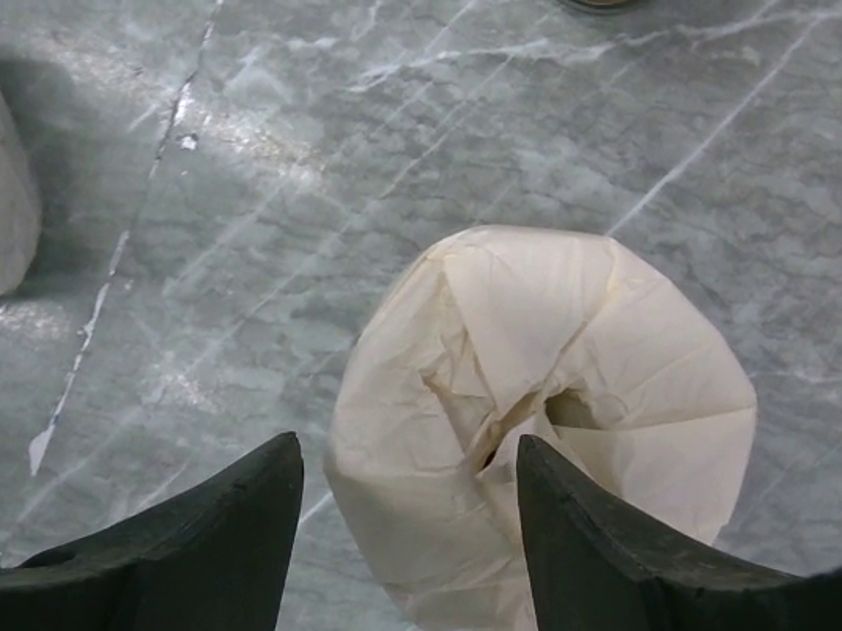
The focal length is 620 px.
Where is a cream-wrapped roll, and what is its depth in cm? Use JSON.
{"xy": [517, 331], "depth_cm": 14.9}
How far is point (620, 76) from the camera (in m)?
0.250
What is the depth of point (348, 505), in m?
0.154
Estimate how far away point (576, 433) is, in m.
0.163
